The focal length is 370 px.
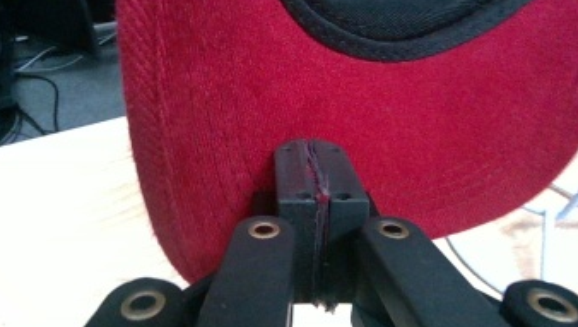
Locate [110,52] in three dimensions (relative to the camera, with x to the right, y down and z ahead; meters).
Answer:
(-0.835, -0.518, 1.682)

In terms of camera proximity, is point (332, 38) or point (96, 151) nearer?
point (332, 38)

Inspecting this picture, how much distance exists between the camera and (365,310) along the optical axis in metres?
0.076

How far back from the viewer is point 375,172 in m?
0.125

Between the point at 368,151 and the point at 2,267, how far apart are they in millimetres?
278

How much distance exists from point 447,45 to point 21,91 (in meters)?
1.760

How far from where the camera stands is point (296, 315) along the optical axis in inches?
9.58

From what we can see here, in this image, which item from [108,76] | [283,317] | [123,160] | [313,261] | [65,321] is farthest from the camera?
[108,76]

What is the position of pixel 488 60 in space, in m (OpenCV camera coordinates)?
(0.059, -0.031, 0.113)

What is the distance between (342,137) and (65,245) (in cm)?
25.2

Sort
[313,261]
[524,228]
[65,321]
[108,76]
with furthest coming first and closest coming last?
[108,76], [524,228], [65,321], [313,261]

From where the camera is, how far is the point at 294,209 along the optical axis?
7.9cm

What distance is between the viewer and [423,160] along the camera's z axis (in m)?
0.126

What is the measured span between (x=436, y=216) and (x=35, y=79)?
5.929ft

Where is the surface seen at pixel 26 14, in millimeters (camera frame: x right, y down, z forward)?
(-1071, -607, 1446)

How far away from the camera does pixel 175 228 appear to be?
0.317 ft

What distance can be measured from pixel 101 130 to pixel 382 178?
33.0 cm

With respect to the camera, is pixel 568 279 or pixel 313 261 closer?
pixel 313 261

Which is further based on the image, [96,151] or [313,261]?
[96,151]

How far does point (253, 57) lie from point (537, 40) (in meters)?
0.087

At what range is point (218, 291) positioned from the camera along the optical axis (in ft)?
0.187

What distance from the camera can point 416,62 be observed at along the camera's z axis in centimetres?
10.8

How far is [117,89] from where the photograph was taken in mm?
1471
